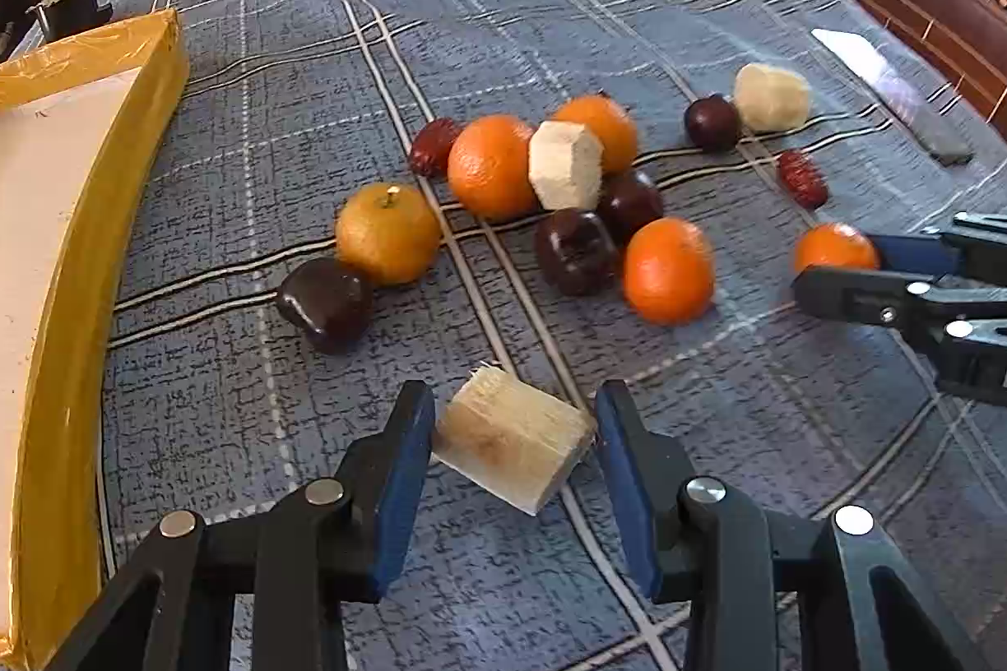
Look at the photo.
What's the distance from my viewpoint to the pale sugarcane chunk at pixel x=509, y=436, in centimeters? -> about 10.9 centimeters
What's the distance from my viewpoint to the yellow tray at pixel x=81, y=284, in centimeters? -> about 12.2 centimeters
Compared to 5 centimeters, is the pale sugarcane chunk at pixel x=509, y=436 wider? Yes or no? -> no
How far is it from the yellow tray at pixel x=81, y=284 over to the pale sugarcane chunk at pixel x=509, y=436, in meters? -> about 0.147 meters
